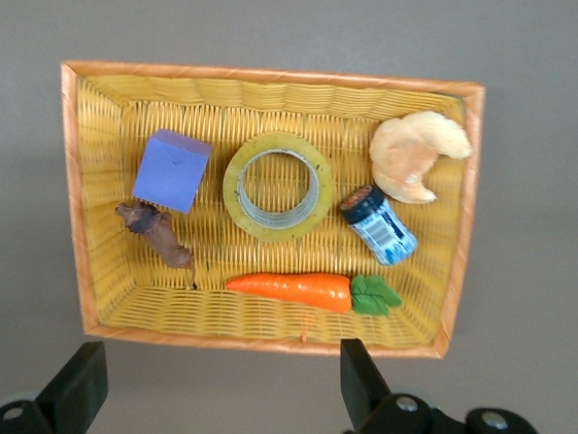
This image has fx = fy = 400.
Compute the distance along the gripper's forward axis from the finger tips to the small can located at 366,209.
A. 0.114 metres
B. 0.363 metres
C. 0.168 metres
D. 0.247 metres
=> D.
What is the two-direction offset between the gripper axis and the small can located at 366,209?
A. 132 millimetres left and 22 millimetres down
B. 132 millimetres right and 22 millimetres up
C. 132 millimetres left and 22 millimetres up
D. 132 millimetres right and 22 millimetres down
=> B.
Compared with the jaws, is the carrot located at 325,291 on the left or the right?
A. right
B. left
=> A.
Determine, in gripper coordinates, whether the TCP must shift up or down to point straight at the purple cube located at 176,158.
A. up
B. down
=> A.
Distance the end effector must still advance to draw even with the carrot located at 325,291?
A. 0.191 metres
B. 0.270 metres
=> B.
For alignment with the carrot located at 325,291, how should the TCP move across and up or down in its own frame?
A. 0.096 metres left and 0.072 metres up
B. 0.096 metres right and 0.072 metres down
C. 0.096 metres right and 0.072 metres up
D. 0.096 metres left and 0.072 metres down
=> B.
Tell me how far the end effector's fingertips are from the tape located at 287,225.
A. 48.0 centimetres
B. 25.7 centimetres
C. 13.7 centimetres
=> B.
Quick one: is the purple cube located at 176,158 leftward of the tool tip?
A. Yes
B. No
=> A.
